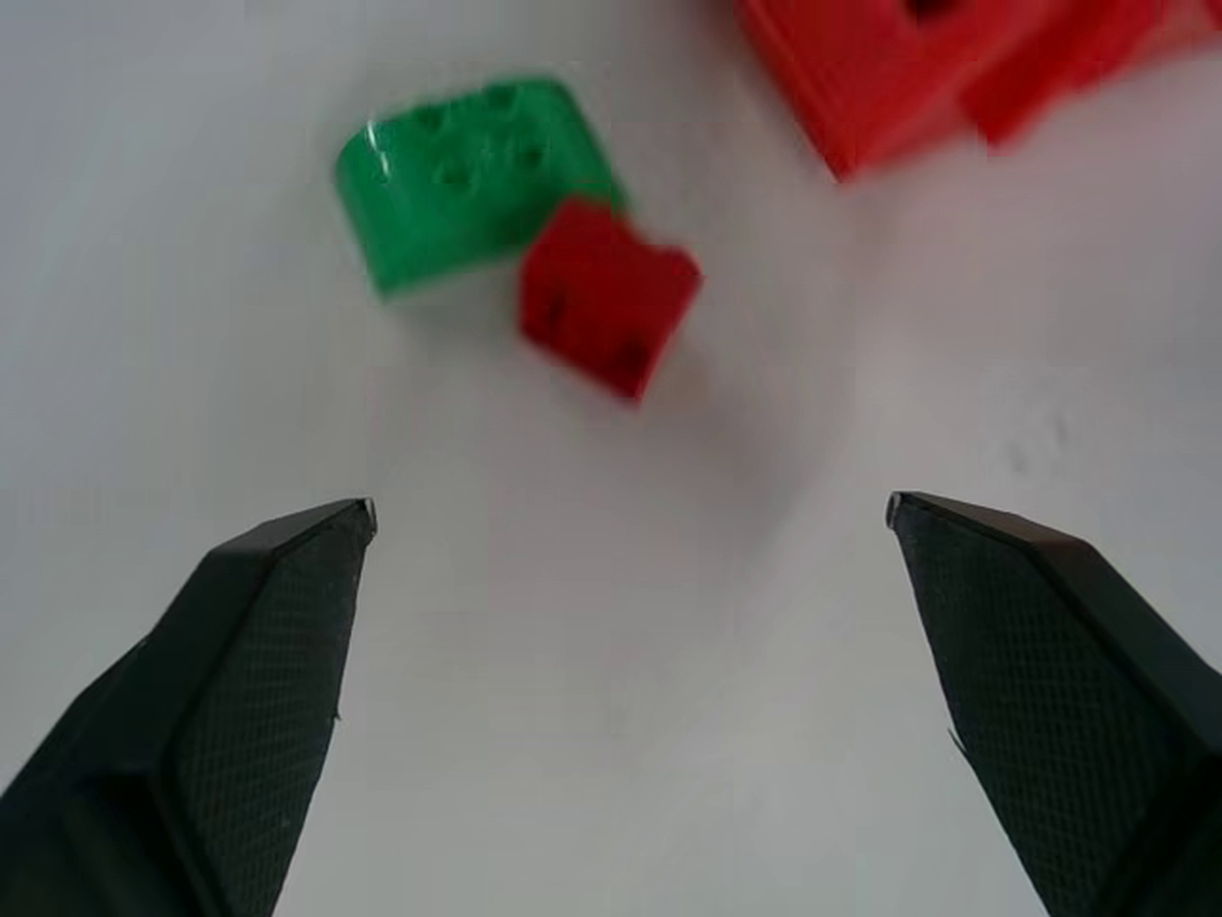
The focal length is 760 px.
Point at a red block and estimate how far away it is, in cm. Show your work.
Location: (606, 297)
Edge pixels: (527, 254), (670, 334)
Apparent size = √((670 - 527)² + (334 - 254)²) = 164 px
Physical size ≈ 3.3 cm
Distance from the camera = focal length × physical size / apparent size = 760 × 3.3 / 164 = 15.3 cm
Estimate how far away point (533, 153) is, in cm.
16.7
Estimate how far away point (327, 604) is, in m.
0.087
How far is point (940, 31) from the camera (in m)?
0.146
